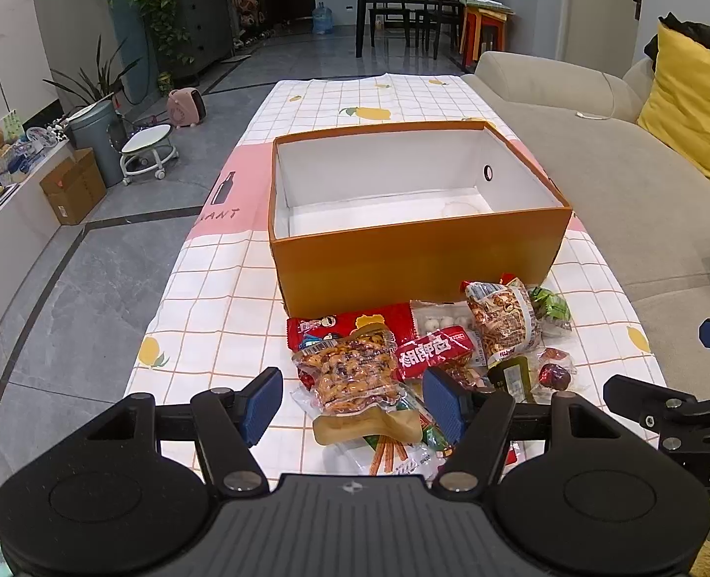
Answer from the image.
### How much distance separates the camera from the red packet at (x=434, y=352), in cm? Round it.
About 32 cm

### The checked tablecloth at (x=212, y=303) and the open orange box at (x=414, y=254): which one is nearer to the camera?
The open orange box

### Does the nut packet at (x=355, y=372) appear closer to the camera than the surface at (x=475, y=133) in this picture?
Yes

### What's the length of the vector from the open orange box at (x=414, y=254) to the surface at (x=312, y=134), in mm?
About 227 mm

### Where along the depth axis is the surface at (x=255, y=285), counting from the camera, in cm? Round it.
About 42 cm

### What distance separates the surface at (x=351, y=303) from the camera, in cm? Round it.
About 36 cm

